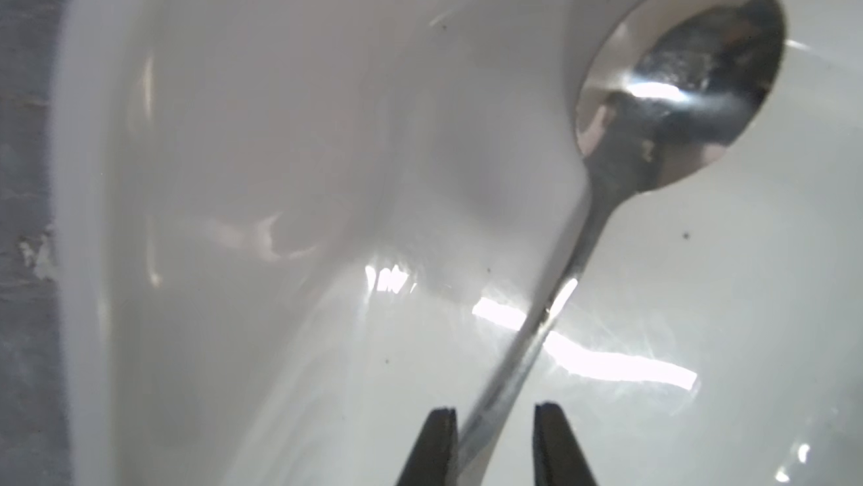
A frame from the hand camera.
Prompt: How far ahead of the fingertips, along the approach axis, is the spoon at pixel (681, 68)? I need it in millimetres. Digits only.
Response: 22

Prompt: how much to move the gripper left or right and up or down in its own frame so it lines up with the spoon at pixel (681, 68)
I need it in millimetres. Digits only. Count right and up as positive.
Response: [38, 68]

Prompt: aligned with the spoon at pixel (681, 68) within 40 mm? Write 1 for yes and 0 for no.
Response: 0

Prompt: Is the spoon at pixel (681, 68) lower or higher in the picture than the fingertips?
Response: higher

